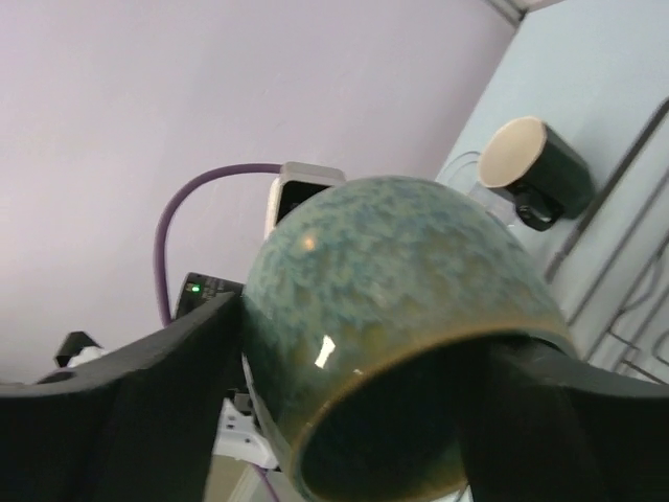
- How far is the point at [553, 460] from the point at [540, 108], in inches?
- ~24.4in
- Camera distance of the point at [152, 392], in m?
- ~0.081m
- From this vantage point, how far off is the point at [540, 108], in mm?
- ~578mm
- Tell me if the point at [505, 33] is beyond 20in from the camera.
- yes
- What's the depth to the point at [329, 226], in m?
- ~0.111m
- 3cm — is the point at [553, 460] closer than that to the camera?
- no
